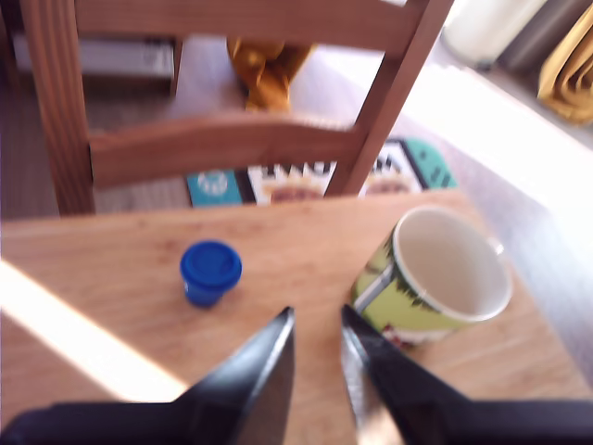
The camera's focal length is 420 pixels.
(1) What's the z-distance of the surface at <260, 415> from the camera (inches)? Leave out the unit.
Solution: 3.5
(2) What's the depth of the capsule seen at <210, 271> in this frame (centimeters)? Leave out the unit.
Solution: 24.1
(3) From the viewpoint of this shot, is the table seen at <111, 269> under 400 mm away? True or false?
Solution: True.
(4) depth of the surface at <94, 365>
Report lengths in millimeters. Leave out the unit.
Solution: 221
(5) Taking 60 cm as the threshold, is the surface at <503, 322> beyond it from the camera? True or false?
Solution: False.
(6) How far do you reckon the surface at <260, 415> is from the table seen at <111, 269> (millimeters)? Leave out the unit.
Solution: 191
